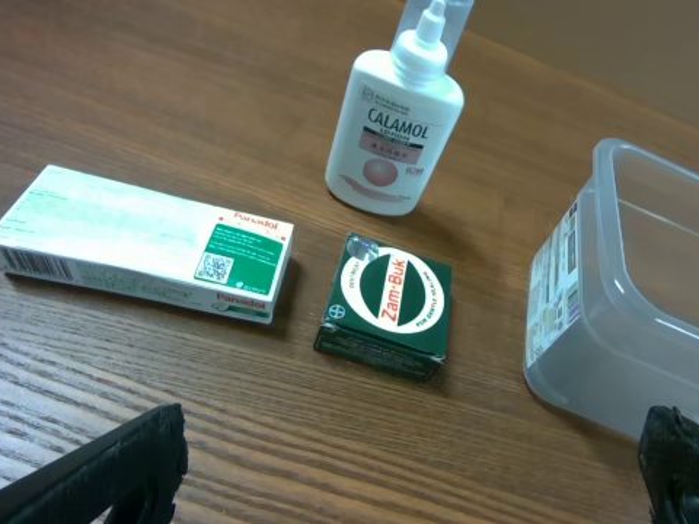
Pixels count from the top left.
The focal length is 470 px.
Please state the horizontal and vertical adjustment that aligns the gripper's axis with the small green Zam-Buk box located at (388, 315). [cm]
The sideways and vertical offset from the gripper's axis to the small green Zam-Buk box located at (388, 315) is 1.3 cm to the left and 5.3 cm down.
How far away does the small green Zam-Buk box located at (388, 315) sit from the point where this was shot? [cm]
About 23.2 cm from the camera.
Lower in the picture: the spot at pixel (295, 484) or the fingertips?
The spot at pixel (295, 484) is lower in the picture.
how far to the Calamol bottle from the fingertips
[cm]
Close to 18.9 cm.
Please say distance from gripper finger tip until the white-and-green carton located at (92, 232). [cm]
The fingertips are 18.7 cm from the white-and-green carton located at (92, 232).
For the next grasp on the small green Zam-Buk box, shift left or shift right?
left
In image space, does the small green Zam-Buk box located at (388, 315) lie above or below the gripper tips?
In the image, the small green Zam-Buk box located at (388, 315) is above the gripper tips.
